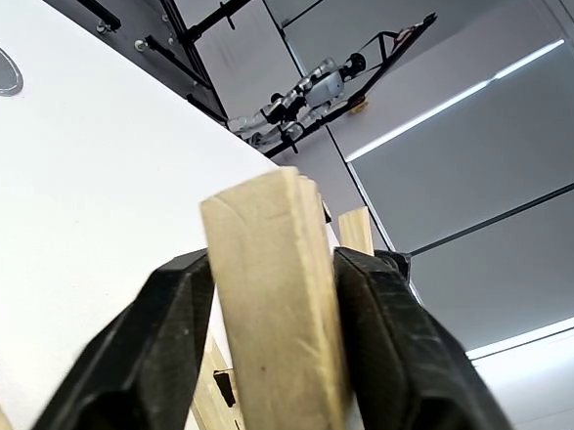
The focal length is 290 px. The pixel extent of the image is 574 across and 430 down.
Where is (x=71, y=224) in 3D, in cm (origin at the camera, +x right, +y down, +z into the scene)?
(-16.4, 0.7, 22.5)

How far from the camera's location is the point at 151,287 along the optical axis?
2.74 inches

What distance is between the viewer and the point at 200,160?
48.4 cm

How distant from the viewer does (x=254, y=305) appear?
0.234ft

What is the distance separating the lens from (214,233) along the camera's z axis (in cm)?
7.8

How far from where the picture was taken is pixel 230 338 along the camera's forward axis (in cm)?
7.4

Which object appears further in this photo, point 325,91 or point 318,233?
point 325,91

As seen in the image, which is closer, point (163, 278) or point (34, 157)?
point (163, 278)

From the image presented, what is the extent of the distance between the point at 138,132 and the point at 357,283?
369 millimetres

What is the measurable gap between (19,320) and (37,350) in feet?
0.067

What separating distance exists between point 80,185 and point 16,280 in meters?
0.102

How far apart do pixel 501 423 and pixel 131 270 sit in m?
0.268

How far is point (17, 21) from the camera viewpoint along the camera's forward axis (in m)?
0.272

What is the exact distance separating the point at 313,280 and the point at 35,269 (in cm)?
20.5

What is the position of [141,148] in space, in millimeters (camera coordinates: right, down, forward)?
(-173, -79, 354)

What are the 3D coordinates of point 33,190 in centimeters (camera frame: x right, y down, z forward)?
(-18.2, -1.8, 21.2)

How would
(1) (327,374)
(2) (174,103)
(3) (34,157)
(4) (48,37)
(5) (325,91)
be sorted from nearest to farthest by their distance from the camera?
(1) (327,374) < (3) (34,157) < (4) (48,37) < (2) (174,103) < (5) (325,91)

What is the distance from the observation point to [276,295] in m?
0.070

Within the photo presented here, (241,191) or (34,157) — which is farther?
(34,157)

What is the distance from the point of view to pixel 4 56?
0.796ft

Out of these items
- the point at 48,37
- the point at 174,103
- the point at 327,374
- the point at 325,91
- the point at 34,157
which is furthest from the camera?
the point at 325,91

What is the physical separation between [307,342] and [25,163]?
256 mm

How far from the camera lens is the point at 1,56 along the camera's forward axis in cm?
24.0
